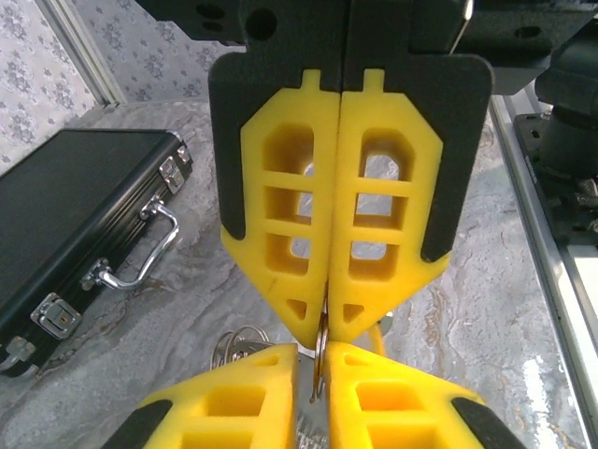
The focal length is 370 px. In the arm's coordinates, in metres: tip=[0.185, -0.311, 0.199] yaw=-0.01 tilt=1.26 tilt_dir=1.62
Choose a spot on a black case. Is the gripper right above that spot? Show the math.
Black case: at (65, 216)
Going straight down, the gripper lands: below the picture
Offset right in the picture: about -0.264 m
Offset up in the picture: about 0.222 m
Picture right, in the arm's axes = (cos(yaw), sin(yaw)) = (cos(-0.01), sin(-0.01)) = (1.000, -0.010)
Picture up, in the arm's axes = (-sin(yaw), cos(yaw)) = (0.010, 1.000)
Move = offset right * picture right + offset up * picture up = -0.264 * (1.000, -0.010) + 0.222 * (0.010, 1.000) = (-0.262, 0.225) m
Target = tip + move = (0.185, -0.311) + (-0.262, 0.225) = (-0.077, -0.086) m
Distance to move = sqrt((-0.262)^2 + 0.225^2) = 0.345 m
Lined up (within 0.02 m)? 0.345 >= 0.02, so no
